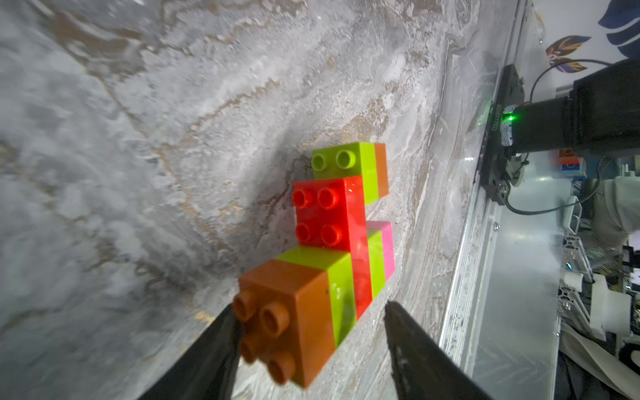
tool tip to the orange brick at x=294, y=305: 3.0 centimetres.
